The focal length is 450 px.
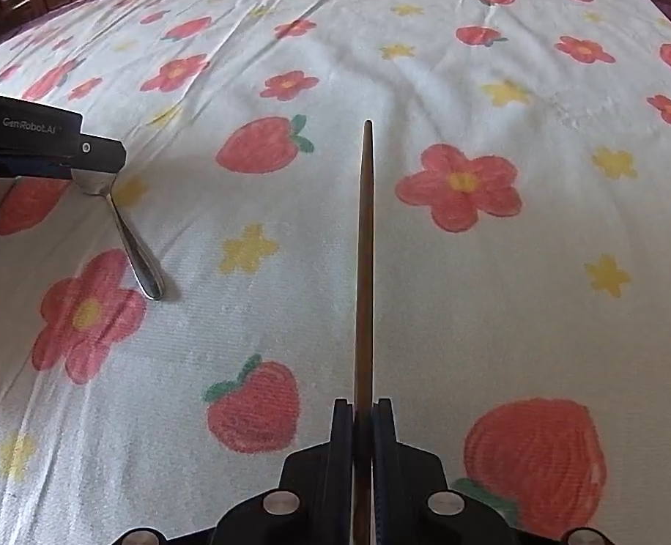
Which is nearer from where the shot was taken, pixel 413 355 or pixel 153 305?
pixel 413 355

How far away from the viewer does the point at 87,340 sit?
17.7cm

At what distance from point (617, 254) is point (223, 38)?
331 mm

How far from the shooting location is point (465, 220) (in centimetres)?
18.2

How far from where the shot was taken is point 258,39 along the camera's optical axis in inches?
12.56

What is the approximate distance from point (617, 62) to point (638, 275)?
19.6 cm

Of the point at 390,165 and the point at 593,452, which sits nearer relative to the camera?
the point at 593,452

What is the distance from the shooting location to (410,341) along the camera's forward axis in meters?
0.15

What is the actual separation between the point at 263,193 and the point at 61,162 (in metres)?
0.10

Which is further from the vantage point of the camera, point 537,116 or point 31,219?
point 31,219

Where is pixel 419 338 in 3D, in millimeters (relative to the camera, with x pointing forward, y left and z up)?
(154, -29, -23)

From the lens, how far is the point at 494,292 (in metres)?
0.16

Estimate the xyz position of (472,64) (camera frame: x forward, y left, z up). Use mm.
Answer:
(257, -85, 134)

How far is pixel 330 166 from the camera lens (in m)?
0.21

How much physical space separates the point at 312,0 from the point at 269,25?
0.06 meters

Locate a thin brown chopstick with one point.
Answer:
(365,278)

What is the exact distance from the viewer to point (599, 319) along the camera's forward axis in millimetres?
147

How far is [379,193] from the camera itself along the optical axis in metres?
0.20
